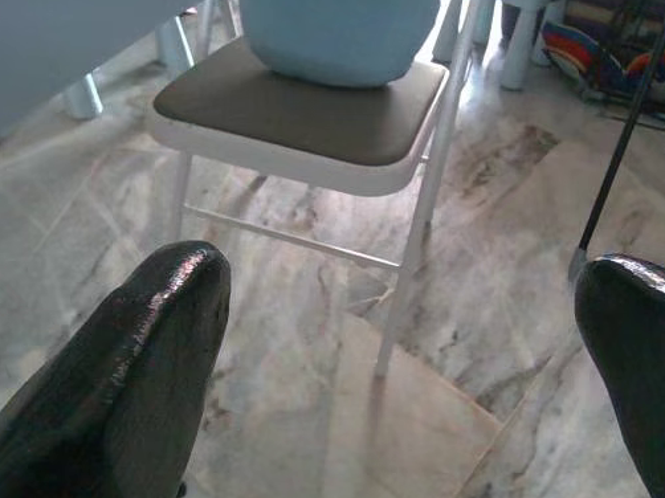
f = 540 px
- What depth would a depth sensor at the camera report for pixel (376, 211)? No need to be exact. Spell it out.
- one hundred twenty centimetres
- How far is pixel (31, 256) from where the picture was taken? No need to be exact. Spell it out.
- one hundred five centimetres
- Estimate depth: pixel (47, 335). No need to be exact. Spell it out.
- ninety-three centimetres
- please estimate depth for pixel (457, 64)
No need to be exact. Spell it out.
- seventy-seven centimetres
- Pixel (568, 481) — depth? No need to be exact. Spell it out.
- seventy-nine centimetres
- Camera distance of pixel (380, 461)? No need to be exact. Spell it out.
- eighty-one centimetres
